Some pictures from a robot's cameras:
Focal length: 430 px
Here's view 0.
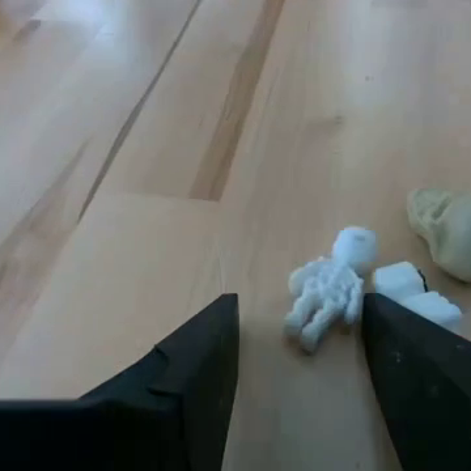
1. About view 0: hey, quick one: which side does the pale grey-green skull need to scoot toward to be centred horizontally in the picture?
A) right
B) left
B) left
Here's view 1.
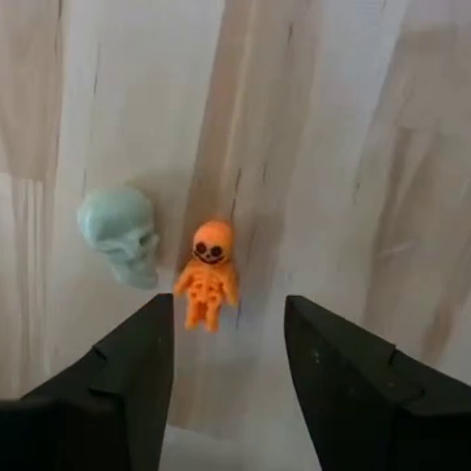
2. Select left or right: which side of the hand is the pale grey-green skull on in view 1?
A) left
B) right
A) left
